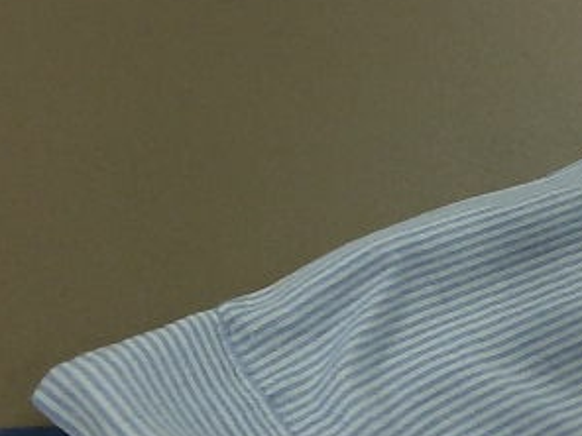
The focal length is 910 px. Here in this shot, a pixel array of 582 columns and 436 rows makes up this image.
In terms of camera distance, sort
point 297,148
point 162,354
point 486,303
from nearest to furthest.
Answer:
point 162,354, point 486,303, point 297,148

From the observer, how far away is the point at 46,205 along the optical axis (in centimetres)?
21.7

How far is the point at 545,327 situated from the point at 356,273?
0.047m

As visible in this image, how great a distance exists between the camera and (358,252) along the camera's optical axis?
8.54 inches

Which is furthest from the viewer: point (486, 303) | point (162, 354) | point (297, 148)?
point (297, 148)

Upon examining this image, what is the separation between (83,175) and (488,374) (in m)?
0.107

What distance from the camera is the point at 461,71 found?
10.62 inches

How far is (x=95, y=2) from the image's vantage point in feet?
0.854

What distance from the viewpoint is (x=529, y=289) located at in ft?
0.722

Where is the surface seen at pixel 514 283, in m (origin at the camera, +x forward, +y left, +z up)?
(0.220, -0.055, -0.016)

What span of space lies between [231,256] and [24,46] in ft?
0.271

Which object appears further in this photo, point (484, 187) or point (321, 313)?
point (484, 187)

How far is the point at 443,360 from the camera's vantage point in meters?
0.204

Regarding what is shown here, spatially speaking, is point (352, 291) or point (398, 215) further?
point (398, 215)

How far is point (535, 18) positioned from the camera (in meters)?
0.291

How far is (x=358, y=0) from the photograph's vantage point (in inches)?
11.05

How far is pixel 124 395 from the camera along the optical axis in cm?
18.5

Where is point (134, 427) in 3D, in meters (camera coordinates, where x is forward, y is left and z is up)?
(0.179, 0.030, -0.041)

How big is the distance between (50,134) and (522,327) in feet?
0.407

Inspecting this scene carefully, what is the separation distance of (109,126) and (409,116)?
0.082 metres

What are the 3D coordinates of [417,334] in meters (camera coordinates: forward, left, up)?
(0.207, -0.029, -0.027)

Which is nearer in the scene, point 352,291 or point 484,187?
point 352,291

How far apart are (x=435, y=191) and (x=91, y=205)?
0.087m
